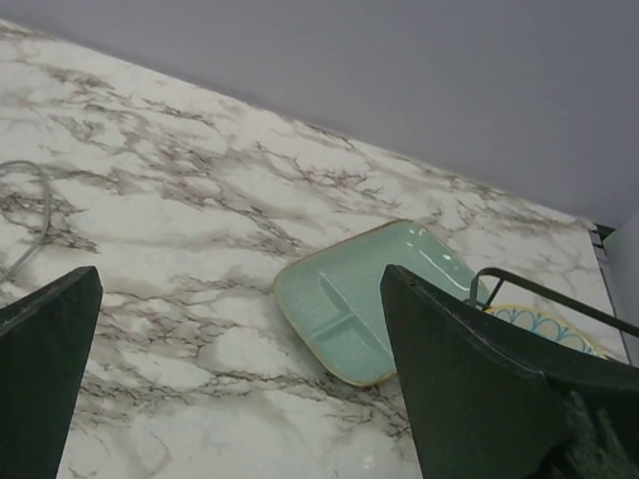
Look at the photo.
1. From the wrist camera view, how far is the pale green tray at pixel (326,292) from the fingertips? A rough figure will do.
About 0.35 m from the pale green tray.
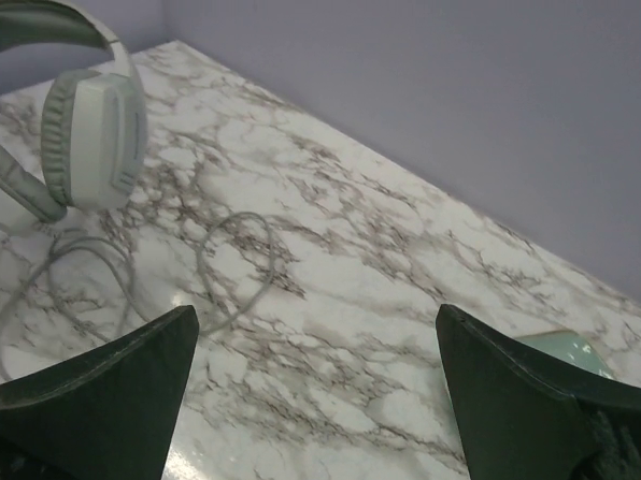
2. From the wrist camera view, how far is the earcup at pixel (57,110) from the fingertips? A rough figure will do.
About 0.28 m from the earcup at pixel (57,110).
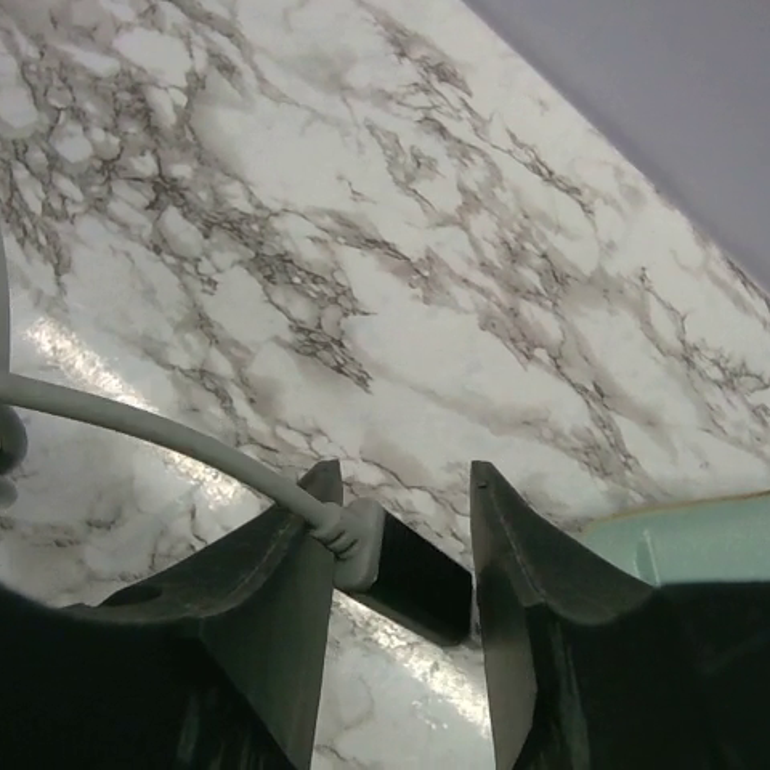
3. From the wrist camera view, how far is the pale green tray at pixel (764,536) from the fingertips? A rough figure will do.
About 0.42 m from the pale green tray.
